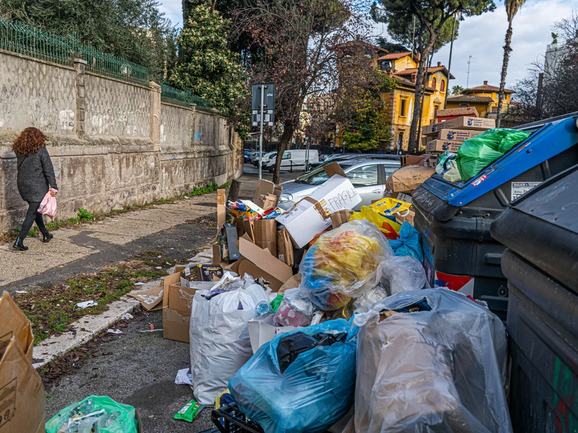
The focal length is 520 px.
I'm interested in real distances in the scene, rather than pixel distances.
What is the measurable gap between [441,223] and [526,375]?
180 centimetres

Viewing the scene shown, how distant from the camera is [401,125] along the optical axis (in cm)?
5085

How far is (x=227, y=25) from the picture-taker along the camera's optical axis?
66.6 ft

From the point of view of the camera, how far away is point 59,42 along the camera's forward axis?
354 inches

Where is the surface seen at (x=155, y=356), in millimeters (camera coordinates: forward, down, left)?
(4201, 1131, 1078)

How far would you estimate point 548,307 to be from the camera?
1.54m

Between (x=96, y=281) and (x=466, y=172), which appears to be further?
(x=96, y=281)

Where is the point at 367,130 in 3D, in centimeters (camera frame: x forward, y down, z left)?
(4356, -726, -661)

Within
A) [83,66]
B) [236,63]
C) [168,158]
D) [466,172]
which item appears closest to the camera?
[466,172]

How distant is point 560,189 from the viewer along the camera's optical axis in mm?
1932

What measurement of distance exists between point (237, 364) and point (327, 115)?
43.3ft

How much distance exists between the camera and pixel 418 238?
14.1 ft

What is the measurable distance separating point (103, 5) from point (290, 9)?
20.0ft

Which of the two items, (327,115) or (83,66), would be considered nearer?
(83,66)

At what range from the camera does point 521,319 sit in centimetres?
186

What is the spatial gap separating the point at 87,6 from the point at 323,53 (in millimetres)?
7676

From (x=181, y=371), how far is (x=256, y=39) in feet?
44.3

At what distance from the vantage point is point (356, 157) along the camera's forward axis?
20.4 meters

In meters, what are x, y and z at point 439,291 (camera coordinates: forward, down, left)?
(2.20, 0.32, -0.64)

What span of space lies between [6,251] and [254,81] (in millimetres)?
10540

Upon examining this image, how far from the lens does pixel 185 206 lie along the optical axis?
13024 mm

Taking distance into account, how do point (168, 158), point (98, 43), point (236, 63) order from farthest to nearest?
1. point (236, 63)
2. point (98, 43)
3. point (168, 158)

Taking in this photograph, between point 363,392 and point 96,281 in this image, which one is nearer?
point 363,392
